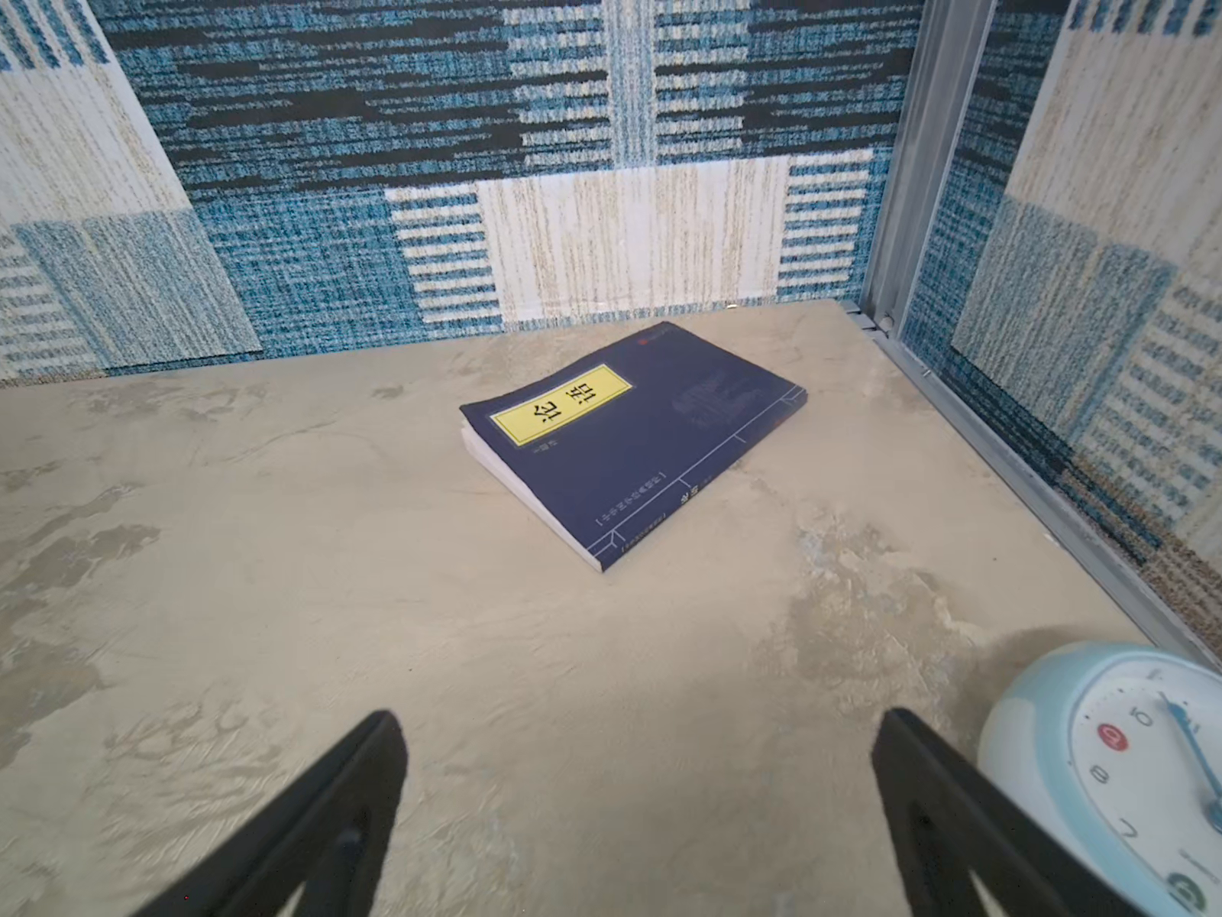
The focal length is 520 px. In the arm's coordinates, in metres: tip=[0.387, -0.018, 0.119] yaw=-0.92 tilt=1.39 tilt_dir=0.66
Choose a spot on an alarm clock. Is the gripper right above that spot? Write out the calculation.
Alarm clock: pixel (1186, 793)
Spot straight below the gripper: below the image
Error right in the image ≈ 0.161 m
Error up in the image ≈ 0.022 m
Image right, in the arm's axes = (cos(yaw), sin(yaw)) = (cos(-0.92), sin(-0.92)) = (0.606, -0.796)
Image up, in the arm's axes = (-sin(yaw), cos(yaw)) = (0.796, 0.606)
Move = error right · image right + error up · image up = 0.161 · (0.606, -0.796) + 0.022 · (0.796, 0.606) = (0.115, -0.115) m
Goal = tip + move = (0.387, -0.018) + (0.115, -0.115) = (0.502, -0.133) m
Length of the move = √(0.115² + (-0.115)²) = 0.163 m
Lined up (within 0.02 m)? 0.163 ≥ 0.02, so no
